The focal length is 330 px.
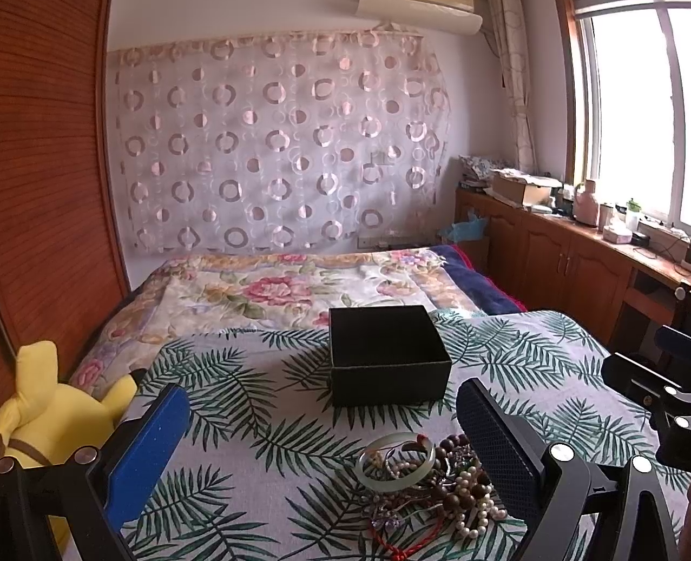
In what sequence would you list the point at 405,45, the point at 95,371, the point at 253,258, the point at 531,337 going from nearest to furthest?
1. the point at 531,337
2. the point at 95,371
3. the point at 253,258
4. the point at 405,45

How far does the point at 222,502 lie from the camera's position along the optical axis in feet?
0.743

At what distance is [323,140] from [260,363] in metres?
1.907

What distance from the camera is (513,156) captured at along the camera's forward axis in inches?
79.72

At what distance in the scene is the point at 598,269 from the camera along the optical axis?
1.172 m

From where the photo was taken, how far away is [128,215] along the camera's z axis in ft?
6.242

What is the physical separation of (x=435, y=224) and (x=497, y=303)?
1331 millimetres

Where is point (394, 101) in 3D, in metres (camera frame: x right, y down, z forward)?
(0.345, -1.196, 1.994)

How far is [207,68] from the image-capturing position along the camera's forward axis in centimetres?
167.6

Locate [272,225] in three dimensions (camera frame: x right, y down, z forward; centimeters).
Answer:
(-48.5, -36.7, 217.1)

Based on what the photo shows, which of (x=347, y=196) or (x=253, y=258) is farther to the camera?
(x=347, y=196)

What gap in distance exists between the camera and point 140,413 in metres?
0.310

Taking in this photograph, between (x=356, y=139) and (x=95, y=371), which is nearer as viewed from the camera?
(x=95, y=371)

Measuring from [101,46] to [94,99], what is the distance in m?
0.239

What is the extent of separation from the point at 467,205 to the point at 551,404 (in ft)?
6.887

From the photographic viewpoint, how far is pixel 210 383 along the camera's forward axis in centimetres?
37.3

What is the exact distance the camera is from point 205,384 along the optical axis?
37.0 centimetres

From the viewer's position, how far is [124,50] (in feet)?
4.775

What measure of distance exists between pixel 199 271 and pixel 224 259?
0.183m

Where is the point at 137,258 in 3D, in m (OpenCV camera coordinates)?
(-1.464, -0.167, 2.020)

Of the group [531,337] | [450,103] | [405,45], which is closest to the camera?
[531,337]

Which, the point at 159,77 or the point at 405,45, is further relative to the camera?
the point at 405,45

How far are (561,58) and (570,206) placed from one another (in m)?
0.995
